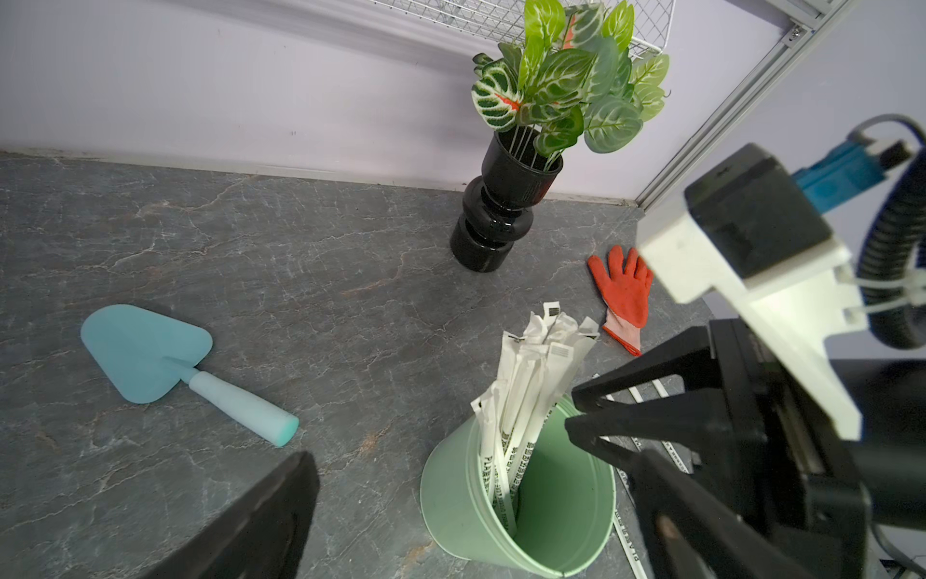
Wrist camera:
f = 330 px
Compared with the mint-green cup near <466, 496>, the blue trowel near <145, 356> sits to the left in the photo.
the on-screen vertical direction for getting the blue trowel near <145, 356> to the mint-green cup near <466, 496> is down
